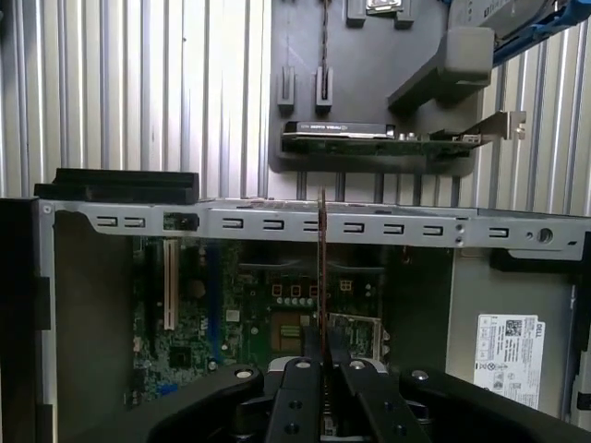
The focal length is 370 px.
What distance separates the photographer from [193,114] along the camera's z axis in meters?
0.357

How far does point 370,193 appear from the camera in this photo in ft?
1.214

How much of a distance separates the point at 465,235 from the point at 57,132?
14.82 inches

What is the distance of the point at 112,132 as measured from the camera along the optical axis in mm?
357

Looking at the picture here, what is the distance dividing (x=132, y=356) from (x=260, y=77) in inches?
12.07

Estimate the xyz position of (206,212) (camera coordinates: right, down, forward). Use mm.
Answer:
(-49, -7, 198)

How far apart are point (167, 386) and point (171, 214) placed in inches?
9.75

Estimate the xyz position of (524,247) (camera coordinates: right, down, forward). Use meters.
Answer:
(0.129, 0.013, 0.204)

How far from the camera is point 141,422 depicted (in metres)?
0.084

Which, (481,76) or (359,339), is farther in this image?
(359,339)

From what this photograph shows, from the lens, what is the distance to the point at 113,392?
1.092 feet

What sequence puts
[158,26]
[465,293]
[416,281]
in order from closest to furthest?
1. [465,293]
2. [416,281]
3. [158,26]

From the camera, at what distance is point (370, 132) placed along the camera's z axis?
0.287 metres

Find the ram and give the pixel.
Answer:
(322, 259)

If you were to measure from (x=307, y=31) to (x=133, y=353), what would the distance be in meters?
0.360

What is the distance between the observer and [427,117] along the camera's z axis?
35.7 centimetres

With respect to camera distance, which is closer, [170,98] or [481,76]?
[481,76]

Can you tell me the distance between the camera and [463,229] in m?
0.202
